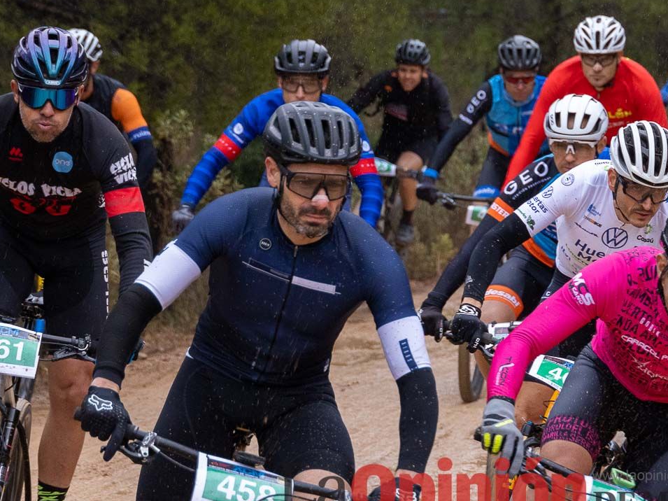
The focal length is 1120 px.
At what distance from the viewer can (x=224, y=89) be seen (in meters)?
9.99

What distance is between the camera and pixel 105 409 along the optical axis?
11.8ft

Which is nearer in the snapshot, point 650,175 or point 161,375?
point 650,175

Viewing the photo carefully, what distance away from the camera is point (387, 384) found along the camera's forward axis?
943cm

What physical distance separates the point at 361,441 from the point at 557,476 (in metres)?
4.16

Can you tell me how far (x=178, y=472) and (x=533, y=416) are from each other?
206 centimetres

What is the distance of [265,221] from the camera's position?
4114mm

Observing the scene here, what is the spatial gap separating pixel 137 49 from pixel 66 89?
447 cm

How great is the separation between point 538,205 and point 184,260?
2235 millimetres

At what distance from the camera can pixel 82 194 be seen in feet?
17.9

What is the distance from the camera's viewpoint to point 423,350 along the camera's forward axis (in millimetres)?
3914

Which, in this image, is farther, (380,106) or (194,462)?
(380,106)

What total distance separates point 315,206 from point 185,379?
0.83 m

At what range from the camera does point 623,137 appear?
5.23m

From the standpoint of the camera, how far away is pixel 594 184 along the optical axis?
219 inches

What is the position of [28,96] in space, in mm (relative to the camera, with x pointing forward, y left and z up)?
(4968, 1354, 680)

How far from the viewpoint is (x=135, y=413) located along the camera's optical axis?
8.42m

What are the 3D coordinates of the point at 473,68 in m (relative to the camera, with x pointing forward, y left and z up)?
(16.29, -2.05, 2.66)

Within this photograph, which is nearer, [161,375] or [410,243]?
[161,375]

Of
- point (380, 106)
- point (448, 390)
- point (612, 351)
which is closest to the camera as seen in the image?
point (612, 351)

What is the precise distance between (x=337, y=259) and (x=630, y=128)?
1.96 metres

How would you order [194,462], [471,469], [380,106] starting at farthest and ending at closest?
1. [380,106]
2. [471,469]
3. [194,462]

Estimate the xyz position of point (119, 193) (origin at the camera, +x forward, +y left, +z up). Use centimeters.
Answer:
(512, 98, 26)
